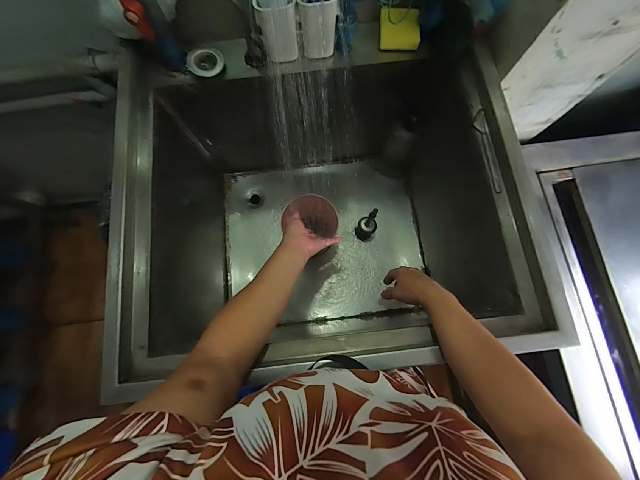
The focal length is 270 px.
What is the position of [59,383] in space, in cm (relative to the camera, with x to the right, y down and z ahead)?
(-132.4, 72.6, 137.8)

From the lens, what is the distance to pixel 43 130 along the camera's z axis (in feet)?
3.755

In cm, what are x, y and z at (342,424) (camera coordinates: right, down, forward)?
(1.7, 14.5, 21.4)

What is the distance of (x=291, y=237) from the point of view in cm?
47.2

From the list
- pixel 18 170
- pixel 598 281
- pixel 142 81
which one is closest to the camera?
pixel 142 81

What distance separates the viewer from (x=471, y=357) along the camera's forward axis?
348mm

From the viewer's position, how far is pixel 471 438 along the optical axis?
220mm

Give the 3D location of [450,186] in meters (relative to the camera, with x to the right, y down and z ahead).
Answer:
(0.312, -0.129, 0.654)

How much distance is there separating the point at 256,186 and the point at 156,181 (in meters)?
0.438

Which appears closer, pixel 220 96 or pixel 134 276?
pixel 134 276

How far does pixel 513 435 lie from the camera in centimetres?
28.8

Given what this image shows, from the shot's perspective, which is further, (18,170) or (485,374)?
(18,170)

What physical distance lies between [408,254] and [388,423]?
68.3 centimetres

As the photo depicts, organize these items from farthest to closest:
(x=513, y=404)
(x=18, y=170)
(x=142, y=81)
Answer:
(x=18, y=170) → (x=142, y=81) → (x=513, y=404)

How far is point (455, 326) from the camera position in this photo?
14.96 inches

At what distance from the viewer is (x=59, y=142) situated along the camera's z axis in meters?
1.251

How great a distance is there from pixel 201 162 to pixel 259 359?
565mm

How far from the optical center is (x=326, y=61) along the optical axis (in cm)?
57.8

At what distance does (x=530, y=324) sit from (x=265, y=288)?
1.381ft

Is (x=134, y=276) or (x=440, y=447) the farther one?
(x=134, y=276)

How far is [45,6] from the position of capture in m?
0.920

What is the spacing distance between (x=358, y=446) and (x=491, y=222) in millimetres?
456

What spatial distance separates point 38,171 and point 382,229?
152.3 centimetres
